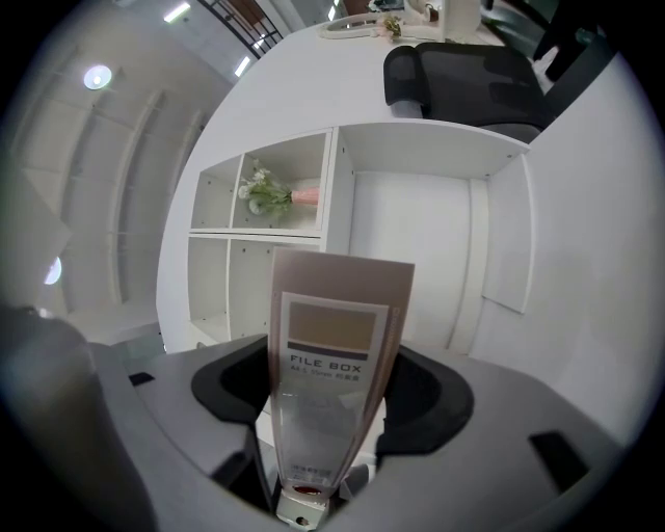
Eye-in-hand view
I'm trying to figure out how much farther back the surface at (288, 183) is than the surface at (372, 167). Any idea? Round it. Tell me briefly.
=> Just about 13 cm.
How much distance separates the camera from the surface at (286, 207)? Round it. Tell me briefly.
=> Depth: 49 cm.
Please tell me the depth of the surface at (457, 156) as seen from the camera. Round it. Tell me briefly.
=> Roughly 34 cm.
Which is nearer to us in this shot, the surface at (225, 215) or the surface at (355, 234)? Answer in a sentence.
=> The surface at (355, 234) is nearer.
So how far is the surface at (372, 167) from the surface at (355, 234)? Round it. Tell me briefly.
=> ~26 cm
